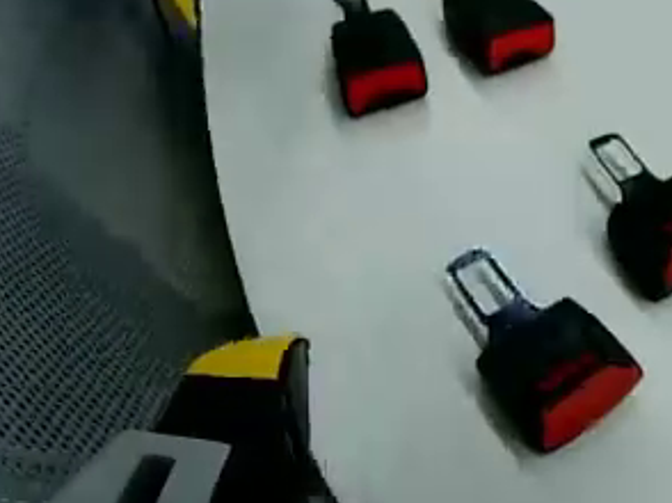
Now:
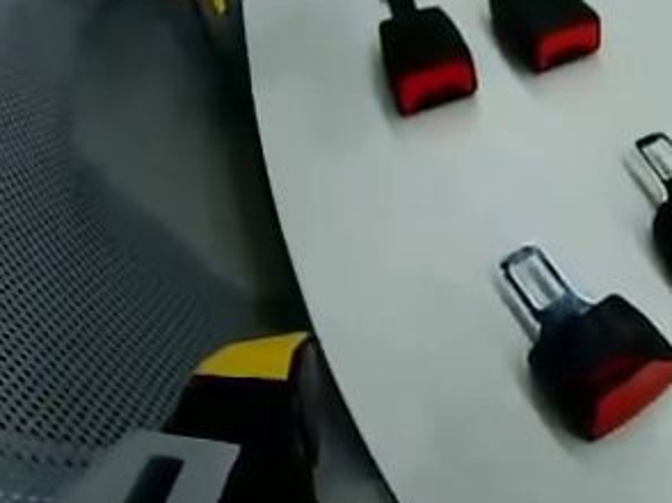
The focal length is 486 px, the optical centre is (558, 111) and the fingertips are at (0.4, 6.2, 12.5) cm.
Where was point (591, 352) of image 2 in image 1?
[543, 359]
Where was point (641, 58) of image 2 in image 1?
[596, 61]
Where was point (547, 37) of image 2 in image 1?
[499, 39]
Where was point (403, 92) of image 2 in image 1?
[352, 94]
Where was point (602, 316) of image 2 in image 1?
[554, 321]
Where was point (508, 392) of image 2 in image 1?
[458, 401]
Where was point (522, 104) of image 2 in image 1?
[473, 105]
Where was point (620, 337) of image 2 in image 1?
[574, 342]
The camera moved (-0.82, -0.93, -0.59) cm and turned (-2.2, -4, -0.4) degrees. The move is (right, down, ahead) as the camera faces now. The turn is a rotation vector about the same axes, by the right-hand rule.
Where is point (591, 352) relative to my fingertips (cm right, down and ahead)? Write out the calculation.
In image 1: (543, 359)
Lens distortion: too large to triangulate
Estimated depth ≈ 17.6 cm
Right of the camera ≈ 1.3 cm
Down from the camera ≈ 9.6 cm
Offset = (right, down, depth) - fingertips = (1.3, 9.6, 17.6) - (0.4, 6.2, 12.5) = (0.9, 3.4, 5.1) cm
Between the fingers? no
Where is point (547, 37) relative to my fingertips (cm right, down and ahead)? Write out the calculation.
In image 1: (499, 39)
Lens distortion: small
With the camera's turn undone = (499, 39) rotated by (2.2, 4, 0.4) degrees = (533, 20)
Shift in y = 20 - 37 = -17 px
Pixels from centre = 20 - 111 = -91 px
Depth = (focal length × move down - pixels from centre × move ahead) / shift = (486 × (-0.93) - (-91) × (-0.59)) / (-17) = (-451.98 - 53.69) / (-17) = -505.67 / (-17) = 29.7 cm
Right of the camera = (x - centre x) × depth / focal length = (547 - 558) × 29.7 / 486 = -0.7 cm
Down from the camera = (y - centre y) × depth / focal length = (37 - 111) × 29.7 / 486 = -4.5 cm
Offset = (right, down, depth) - fingertips = (-0.7, -4.5, 29.7) - (0.4, 6.2, 12.5) = (-1.1, -10.7, 17.2) cm
Between the fingers? no
